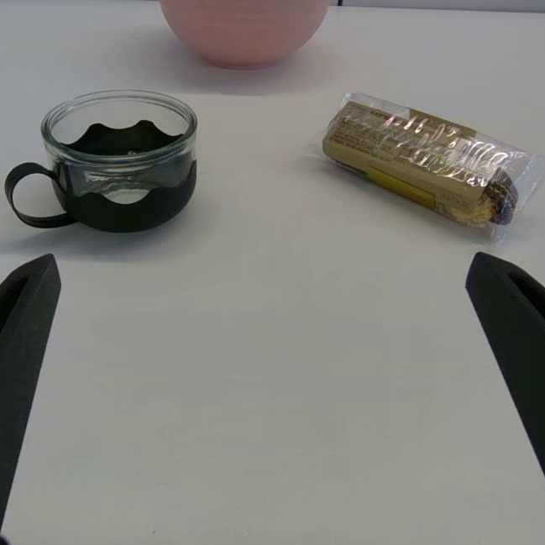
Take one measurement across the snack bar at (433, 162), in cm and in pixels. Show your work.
Real size ~ 4.9 cm
Endpoints: (419, 204), (448, 121)
Apparent size = sqrt((448 - 419)**2 + (204 - 121)**2) = 88 px
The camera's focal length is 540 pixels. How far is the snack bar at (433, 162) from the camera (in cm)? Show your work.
Distance = focal length * real size / apparent size = 540 * 4.9 / 88 = 30.1 cm
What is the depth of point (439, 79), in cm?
44.2
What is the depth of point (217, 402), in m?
0.212
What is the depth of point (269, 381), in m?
0.219
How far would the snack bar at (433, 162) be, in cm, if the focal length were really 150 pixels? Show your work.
Distance = focal length * real size / apparent size = 150 * 4.9 / 88 = 8.4 cm
